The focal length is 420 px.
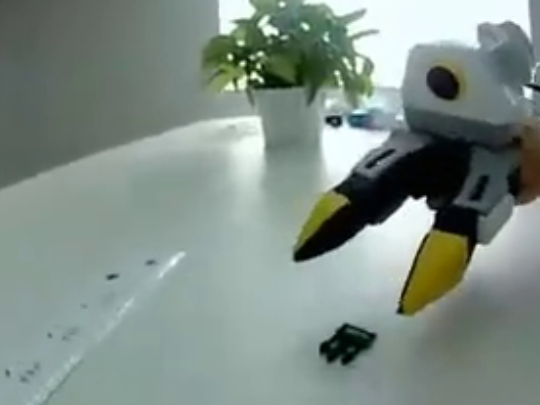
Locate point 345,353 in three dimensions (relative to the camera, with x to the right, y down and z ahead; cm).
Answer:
(3.9, 7.6, 19.9)

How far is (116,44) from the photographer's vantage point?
7.638ft

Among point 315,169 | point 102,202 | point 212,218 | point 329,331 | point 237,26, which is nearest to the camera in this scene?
point 329,331

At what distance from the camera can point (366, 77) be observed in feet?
2.751

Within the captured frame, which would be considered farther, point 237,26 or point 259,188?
point 237,26

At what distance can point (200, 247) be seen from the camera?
1.166 ft

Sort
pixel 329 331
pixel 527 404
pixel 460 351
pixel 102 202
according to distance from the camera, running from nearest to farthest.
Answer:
pixel 527 404 → pixel 460 351 → pixel 329 331 → pixel 102 202

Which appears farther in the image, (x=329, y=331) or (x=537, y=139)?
(x=537, y=139)

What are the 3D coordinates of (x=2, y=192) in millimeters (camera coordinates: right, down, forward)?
(-530, -37, 704)

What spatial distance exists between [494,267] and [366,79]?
648 mm

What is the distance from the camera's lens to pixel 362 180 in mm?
254

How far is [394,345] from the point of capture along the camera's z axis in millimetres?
205

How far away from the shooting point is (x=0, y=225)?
482mm

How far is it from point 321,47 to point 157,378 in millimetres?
744

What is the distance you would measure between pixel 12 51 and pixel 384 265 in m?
3.105

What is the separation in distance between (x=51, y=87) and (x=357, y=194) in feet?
9.215

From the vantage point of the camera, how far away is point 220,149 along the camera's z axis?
89.5cm

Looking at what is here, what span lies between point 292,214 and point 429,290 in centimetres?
24.0

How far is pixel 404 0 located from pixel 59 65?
7.080 ft

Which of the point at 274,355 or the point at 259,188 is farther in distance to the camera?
the point at 259,188

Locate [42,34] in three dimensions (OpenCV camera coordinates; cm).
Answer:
(-153.6, -120.6, 236.9)

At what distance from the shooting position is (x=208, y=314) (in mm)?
248

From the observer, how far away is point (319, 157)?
0.737 metres
